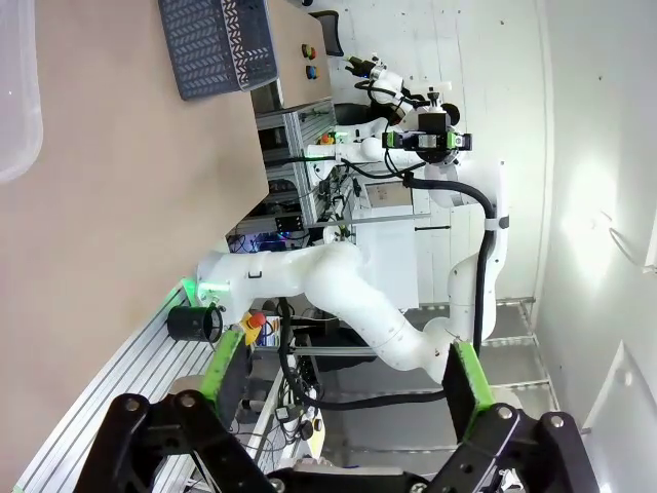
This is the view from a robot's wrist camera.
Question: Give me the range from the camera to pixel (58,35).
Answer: Maybe 0.33 m.

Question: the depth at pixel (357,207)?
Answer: It's about 2.37 m away.

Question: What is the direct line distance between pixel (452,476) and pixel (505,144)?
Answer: Around 3.67 m.

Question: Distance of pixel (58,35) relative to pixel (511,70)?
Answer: It comes to 3.47 m.

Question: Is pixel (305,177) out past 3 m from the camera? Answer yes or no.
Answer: No.

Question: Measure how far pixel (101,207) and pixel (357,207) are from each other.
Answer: 2.00 m

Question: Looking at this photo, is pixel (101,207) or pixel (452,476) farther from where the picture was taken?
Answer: It would be pixel (101,207).

